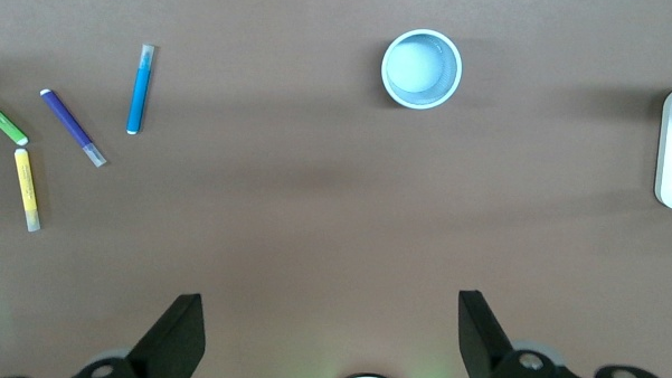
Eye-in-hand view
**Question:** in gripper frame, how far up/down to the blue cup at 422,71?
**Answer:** Move the gripper 105 millimeters up.

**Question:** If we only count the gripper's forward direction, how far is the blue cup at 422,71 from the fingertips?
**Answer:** It's 426 millimeters.

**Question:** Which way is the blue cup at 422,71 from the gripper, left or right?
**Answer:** From what I can see, right.

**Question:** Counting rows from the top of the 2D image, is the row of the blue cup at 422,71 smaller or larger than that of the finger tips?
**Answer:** The row number is smaller for the blue cup at 422,71.

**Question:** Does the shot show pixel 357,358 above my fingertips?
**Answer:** No.

